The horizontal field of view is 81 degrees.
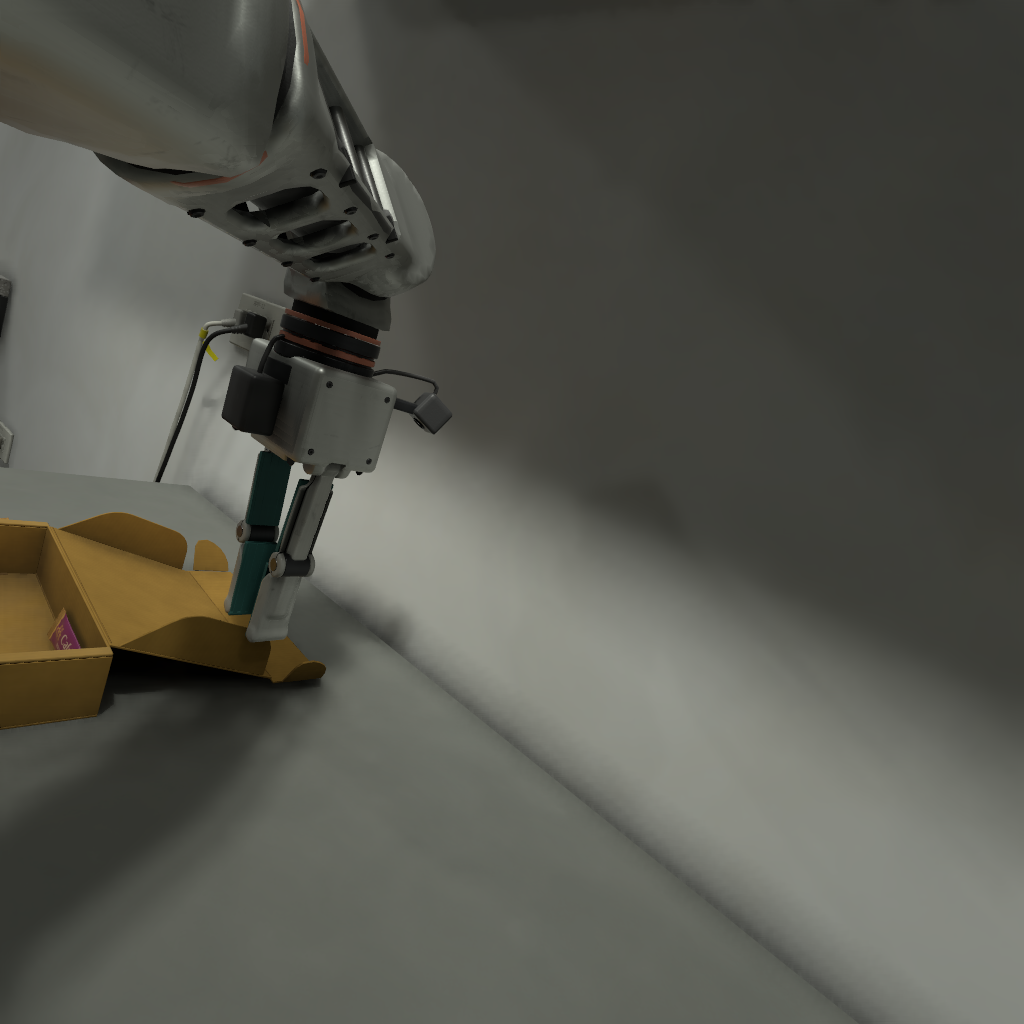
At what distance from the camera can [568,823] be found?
0.439 m

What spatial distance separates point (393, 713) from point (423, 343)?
0.369 meters

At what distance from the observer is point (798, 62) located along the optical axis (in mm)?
428

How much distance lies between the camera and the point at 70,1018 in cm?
22.4

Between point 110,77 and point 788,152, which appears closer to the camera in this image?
point 110,77

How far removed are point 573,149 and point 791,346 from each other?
0.277 m

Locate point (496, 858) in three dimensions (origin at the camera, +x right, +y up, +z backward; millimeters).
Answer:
(-10, -222, -380)

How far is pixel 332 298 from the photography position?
14.14 inches

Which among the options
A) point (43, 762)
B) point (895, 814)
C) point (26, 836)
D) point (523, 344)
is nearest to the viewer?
point (26, 836)

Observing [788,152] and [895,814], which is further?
[788,152]

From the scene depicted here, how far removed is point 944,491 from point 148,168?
0.425m

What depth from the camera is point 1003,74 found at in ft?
1.183

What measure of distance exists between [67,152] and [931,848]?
177.7 centimetres

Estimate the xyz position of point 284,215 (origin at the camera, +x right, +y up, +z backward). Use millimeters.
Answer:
(-90, 117, -235)

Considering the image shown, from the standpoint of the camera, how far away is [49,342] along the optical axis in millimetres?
1247

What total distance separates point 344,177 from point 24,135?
5.976 ft

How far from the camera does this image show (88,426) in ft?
3.627

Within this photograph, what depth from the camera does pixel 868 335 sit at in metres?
0.393

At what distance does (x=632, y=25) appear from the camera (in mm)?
507

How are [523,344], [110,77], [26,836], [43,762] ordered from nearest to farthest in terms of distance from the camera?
[110,77] < [26,836] < [43,762] < [523,344]

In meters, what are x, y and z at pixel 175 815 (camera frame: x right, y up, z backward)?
(-0.184, -0.166, -0.325)

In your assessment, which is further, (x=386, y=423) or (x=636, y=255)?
(x=636, y=255)

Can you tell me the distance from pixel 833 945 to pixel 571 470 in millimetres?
375
